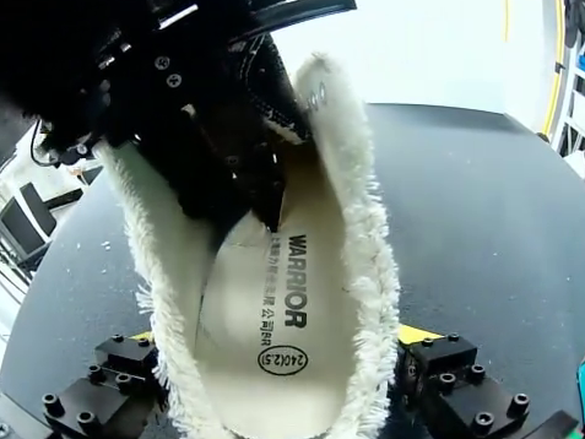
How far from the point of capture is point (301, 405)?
0.224 feet

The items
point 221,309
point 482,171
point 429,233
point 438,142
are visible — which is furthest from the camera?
point 438,142

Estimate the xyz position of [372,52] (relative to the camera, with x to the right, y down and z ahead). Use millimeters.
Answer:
(105, -222, 279)

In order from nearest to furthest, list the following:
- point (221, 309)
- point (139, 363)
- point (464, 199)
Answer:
point (139, 363) → point (221, 309) → point (464, 199)

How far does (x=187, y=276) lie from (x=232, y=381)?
1.69 inches

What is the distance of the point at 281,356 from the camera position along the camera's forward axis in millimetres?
80

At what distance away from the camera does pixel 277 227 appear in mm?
112

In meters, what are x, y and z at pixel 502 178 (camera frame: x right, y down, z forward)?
(0.201, -0.043, 0.186)

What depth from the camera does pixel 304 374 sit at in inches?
2.96

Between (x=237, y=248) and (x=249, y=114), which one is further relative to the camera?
(x=237, y=248)

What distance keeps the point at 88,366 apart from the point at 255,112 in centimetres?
15.7

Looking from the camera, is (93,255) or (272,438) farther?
(93,255)

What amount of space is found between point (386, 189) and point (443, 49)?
279 mm

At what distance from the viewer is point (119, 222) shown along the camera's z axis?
7.28 inches

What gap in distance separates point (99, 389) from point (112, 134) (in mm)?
79

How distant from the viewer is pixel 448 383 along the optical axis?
0.05 metres

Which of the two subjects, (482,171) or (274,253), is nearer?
(274,253)

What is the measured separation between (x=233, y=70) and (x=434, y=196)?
0.17m

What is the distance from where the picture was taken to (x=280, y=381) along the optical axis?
0.07 meters

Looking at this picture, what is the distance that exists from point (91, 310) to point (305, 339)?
142 mm

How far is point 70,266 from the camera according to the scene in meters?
0.15

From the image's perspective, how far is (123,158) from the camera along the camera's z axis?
0.243 feet

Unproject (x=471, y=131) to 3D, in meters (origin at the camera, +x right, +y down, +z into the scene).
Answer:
(0.229, -0.116, 0.261)
